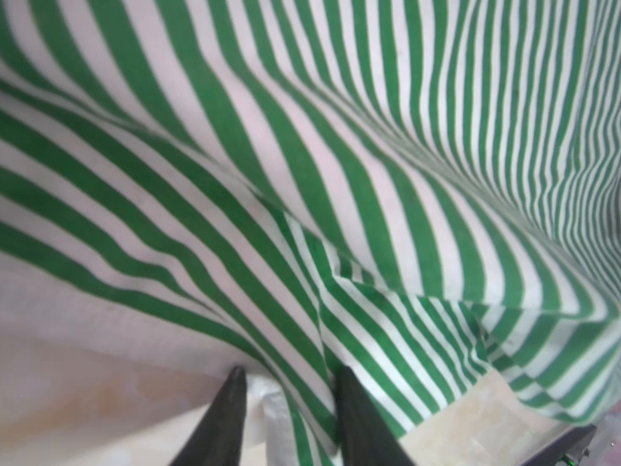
**depth check: the surface at (32, 221) vs the surface at (214, 337), which is farther**
The surface at (214, 337)

**Is the surface at (398, 354) less than 8 inches from the camera?**
Yes

**Tell me the distance from the viewpoint to the surface at (373, 58). [inches] Spell it out.**
Four inches

**Looking at this photo, is the surface at (369, 365) farther from the camera than the surface at (229, 16)?**
Yes

**Is the surface at (64, 331) nearer than 2 inches to the camera or not?**
No

**How far apart, point to point, are the surface at (64, 331) and the surface at (369, 365) (inches)? Spell it out.**
Four inches

